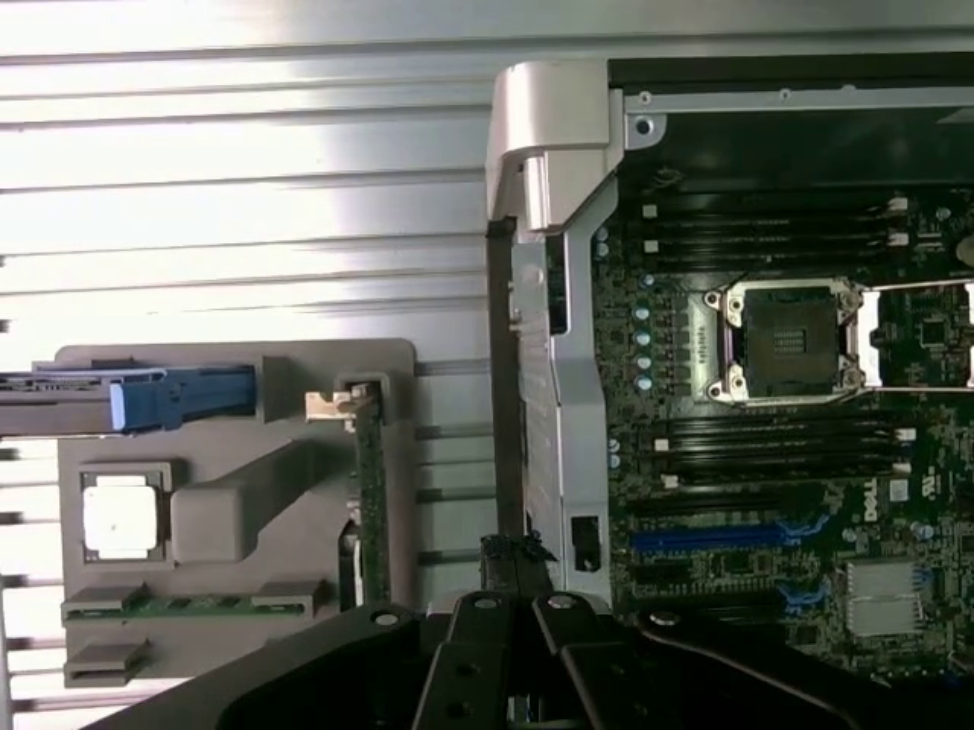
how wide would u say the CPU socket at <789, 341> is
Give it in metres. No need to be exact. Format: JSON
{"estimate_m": 0.08}

